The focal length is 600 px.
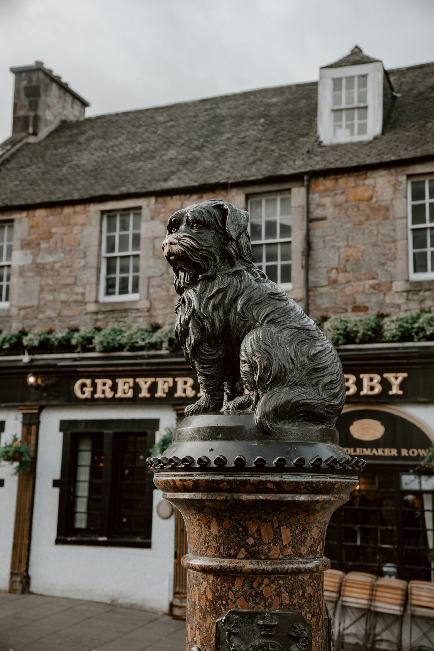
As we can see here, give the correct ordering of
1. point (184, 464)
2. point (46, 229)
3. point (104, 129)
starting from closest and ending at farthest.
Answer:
1. point (184, 464)
2. point (46, 229)
3. point (104, 129)

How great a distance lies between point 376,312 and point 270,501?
24.0 feet

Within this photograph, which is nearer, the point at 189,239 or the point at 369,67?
the point at 189,239

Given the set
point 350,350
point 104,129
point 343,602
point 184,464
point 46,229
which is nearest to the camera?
point 184,464

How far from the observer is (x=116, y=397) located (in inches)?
390

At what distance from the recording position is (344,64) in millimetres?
10422

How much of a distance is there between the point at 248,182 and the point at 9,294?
495 centimetres

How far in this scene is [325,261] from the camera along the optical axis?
30.9 ft

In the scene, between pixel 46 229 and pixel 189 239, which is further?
pixel 46 229

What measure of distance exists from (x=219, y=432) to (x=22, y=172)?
1146 centimetres

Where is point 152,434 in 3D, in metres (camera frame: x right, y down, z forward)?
(-1.04, 1.75, 9.69)

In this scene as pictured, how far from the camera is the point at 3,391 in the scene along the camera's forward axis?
1066 centimetres

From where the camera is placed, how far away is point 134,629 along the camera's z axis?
8.19 meters

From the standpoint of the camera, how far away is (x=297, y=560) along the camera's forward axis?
2125 millimetres

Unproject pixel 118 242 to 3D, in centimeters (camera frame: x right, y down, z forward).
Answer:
(-179, -149, 1091)

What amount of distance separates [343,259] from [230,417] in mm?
7497

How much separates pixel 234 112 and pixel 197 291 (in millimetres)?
10909

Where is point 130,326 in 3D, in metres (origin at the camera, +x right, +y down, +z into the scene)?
(-1.46, 0.01, 10.13)

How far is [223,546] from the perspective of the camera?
7.00 ft

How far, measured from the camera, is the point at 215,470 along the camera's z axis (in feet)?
6.72

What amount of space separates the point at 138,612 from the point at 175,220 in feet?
26.8

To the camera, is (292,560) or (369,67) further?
(369,67)

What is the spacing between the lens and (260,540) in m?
2.10
